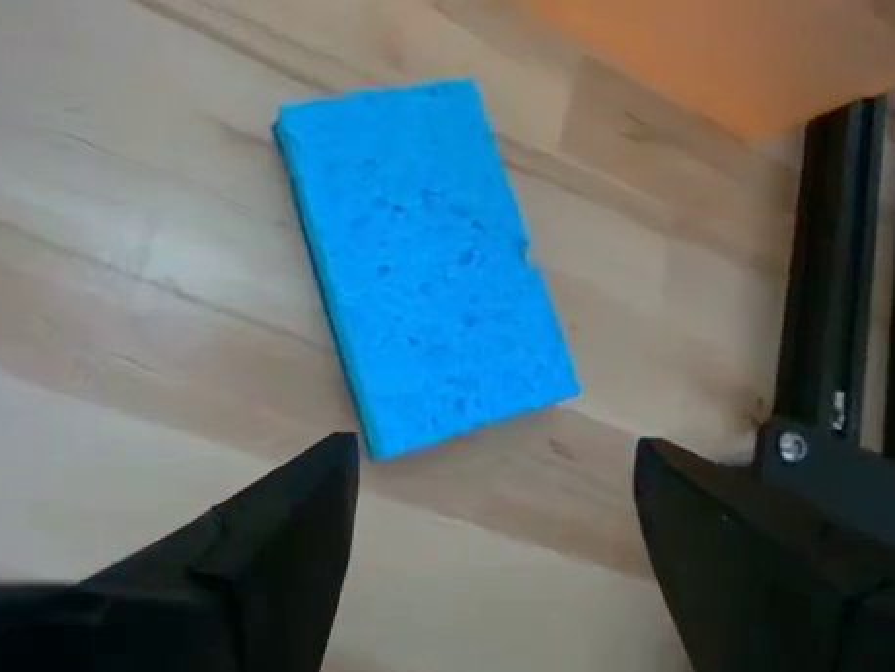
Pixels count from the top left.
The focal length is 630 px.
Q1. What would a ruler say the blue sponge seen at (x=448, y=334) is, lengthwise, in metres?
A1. 0.102

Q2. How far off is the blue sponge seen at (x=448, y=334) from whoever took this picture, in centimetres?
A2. 17.7

